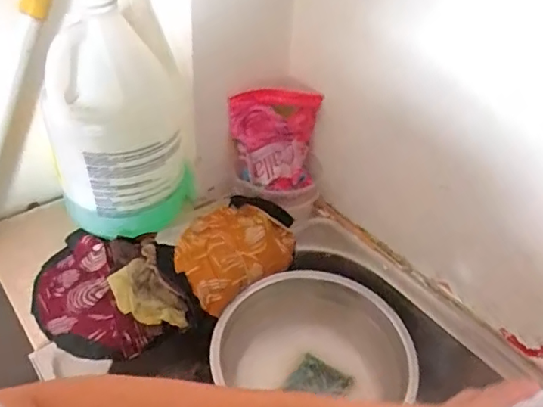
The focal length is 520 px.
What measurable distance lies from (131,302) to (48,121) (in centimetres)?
20.8

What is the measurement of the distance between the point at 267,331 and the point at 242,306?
4.7 centimetres

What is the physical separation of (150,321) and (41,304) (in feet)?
0.396

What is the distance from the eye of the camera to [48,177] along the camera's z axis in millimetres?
664

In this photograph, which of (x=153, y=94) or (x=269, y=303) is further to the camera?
(x=269, y=303)

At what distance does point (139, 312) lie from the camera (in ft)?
1.799

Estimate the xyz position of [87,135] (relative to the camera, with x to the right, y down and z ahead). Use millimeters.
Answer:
(-187, -69, 530)

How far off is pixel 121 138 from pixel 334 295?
0.985 feet

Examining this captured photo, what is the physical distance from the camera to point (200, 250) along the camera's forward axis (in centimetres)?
59.0

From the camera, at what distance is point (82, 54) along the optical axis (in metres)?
0.503

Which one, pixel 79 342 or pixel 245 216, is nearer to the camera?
pixel 79 342

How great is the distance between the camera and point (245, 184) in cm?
66.4

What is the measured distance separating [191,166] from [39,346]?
0.252m

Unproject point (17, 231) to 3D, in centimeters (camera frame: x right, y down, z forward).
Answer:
(-30.9, 3.4, 63.5)

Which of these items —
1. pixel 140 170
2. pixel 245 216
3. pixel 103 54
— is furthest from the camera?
pixel 245 216

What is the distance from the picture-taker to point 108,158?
541mm

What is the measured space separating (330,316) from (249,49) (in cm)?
32.4

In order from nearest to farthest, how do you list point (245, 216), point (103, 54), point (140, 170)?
point (103, 54)
point (140, 170)
point (245, 216)

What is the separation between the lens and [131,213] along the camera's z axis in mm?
600

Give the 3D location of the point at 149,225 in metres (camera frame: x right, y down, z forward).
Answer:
(-0.145, 0.026, 0.618)

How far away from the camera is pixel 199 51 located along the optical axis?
21.79 inches

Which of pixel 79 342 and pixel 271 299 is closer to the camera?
pixel 79 342

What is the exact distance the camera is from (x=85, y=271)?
23.10 inches
